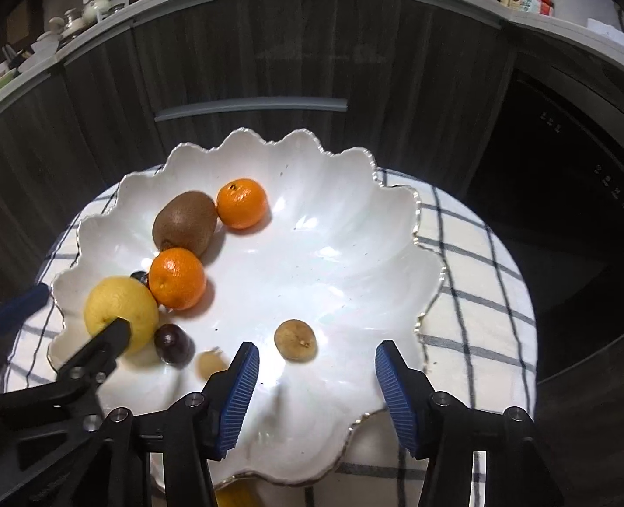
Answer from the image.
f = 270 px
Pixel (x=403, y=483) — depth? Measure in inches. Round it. About 5 inches.
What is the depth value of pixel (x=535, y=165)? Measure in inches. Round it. Estimated at 17 inches.
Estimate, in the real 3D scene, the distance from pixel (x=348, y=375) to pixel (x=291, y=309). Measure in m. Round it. It's about 0.07 metres.
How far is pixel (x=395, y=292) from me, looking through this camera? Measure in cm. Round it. Maybe 17 centimetres.
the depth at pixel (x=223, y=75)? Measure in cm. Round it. It's 58 centimetres away.
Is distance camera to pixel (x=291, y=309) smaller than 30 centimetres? Yep
